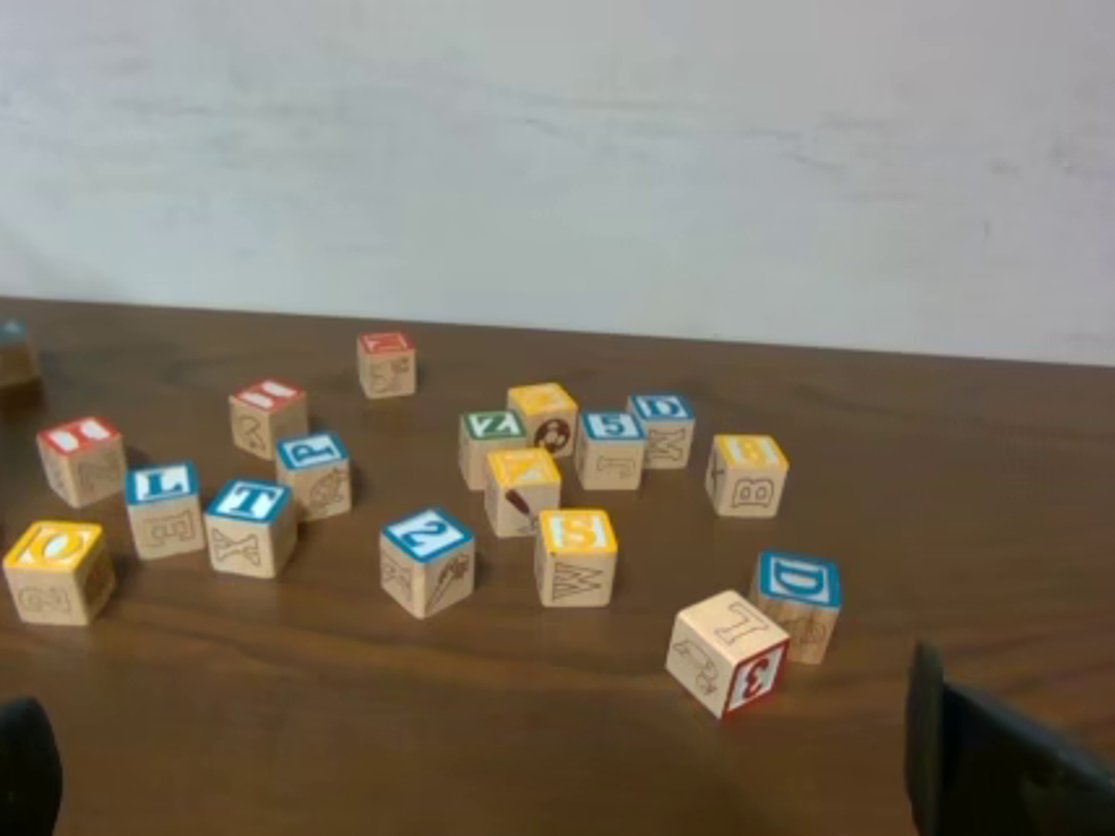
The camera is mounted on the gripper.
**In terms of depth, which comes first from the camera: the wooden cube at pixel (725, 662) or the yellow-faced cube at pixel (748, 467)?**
wooden cube

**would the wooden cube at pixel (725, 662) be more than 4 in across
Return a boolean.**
False

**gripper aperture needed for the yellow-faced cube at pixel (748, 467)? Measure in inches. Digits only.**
1.4

